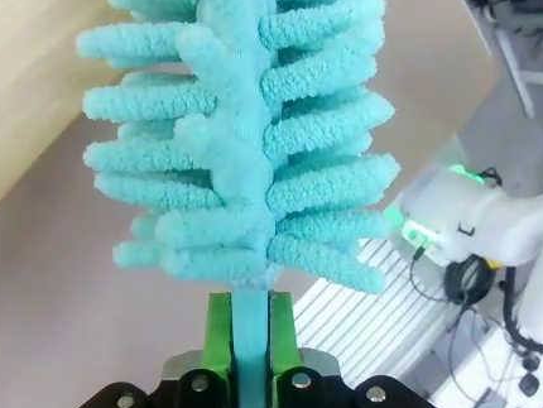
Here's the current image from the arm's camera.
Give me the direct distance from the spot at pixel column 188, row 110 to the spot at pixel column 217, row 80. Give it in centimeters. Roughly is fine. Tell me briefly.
About 1 cm.

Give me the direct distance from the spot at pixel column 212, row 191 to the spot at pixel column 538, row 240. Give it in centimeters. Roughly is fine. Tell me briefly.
About 69 cm.

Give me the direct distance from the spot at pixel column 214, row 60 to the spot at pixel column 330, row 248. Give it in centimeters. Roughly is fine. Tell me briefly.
About 6 cm.

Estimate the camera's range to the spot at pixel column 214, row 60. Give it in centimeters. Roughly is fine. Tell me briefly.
Roughly 9 cm.

